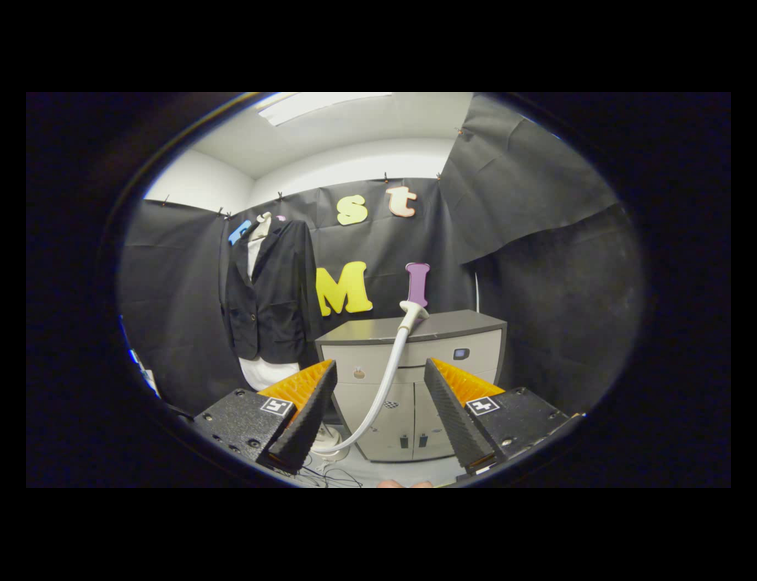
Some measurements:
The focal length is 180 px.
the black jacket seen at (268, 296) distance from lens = 0.534 m.
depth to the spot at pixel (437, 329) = 0.477 m.
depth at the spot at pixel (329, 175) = 1.109 m.
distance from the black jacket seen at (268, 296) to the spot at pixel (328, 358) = 0.335 m.
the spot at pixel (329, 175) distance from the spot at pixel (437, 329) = 1.511 m.
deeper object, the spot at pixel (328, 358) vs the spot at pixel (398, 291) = The spot at pixel (398, 291).
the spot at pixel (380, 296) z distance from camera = 1.003 m.
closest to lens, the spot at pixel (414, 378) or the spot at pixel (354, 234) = The spot at pixel (414, 378).
